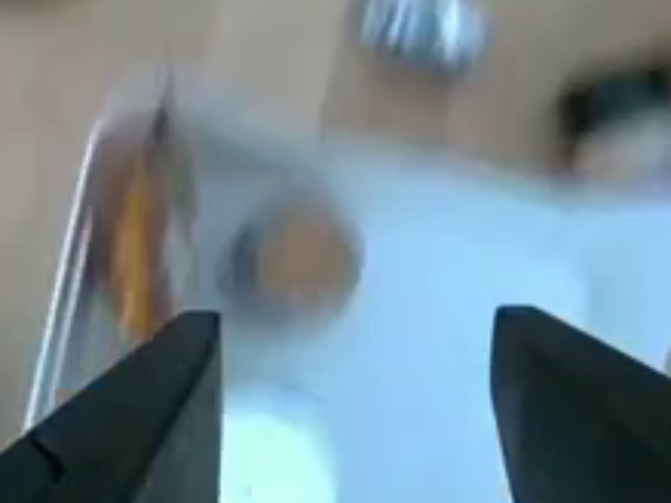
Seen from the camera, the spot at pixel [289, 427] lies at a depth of 0.349 m.
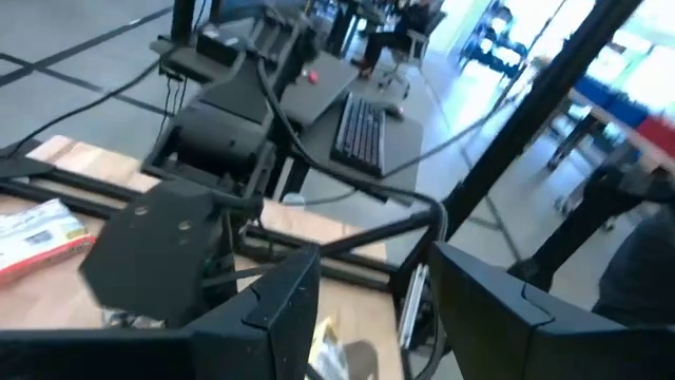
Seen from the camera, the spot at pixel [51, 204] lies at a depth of 0.533 m.
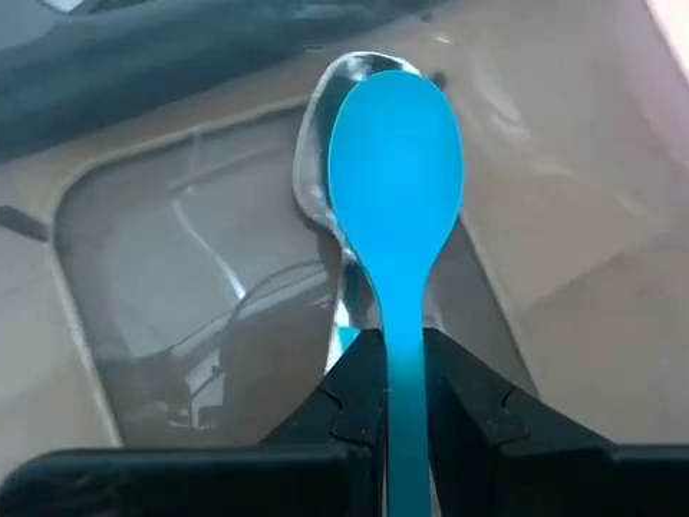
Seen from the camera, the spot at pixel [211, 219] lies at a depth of 0.143 m.
